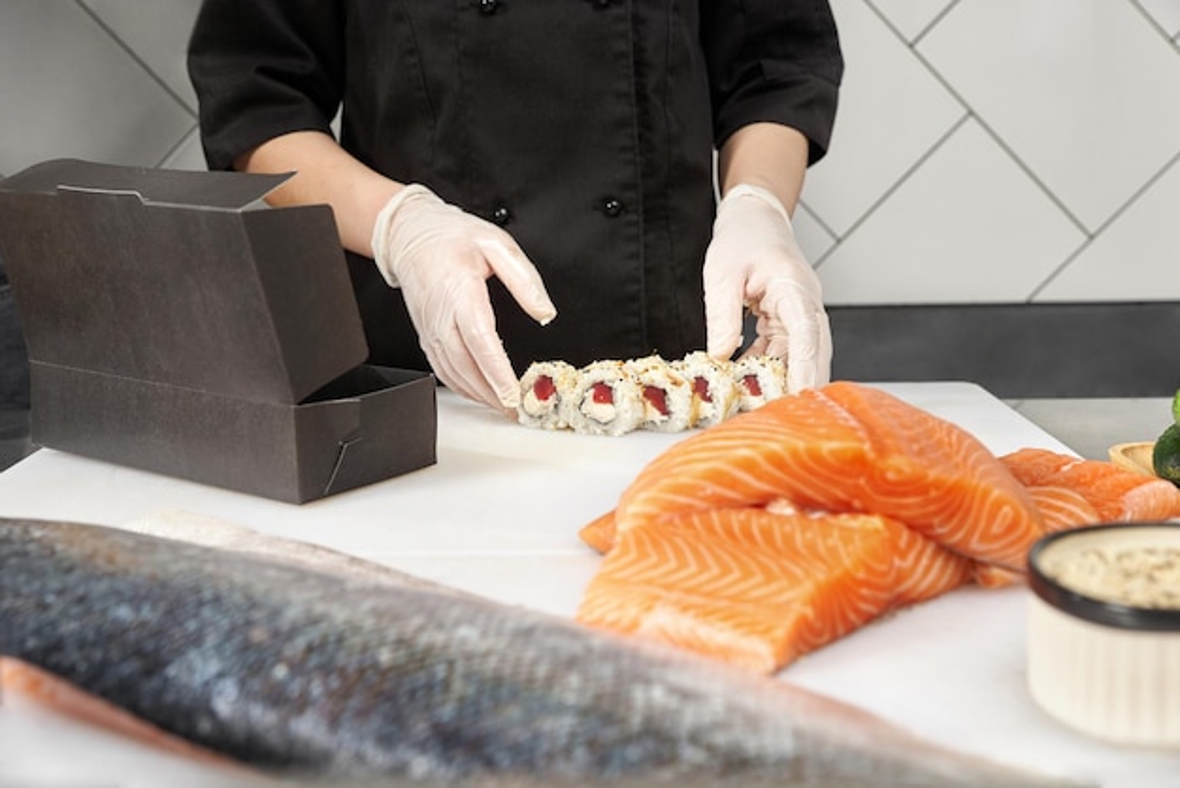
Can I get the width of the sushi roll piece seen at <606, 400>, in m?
Roughly 0.052 metres.
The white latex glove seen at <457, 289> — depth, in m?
Roughly 1.402 metres.
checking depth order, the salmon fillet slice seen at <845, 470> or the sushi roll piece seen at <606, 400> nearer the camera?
The salmon fillet slice.
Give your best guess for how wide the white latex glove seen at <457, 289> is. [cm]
Roughly 8.8 centimetres.
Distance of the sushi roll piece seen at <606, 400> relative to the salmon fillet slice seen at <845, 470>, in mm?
Roughly 343 millimetres.
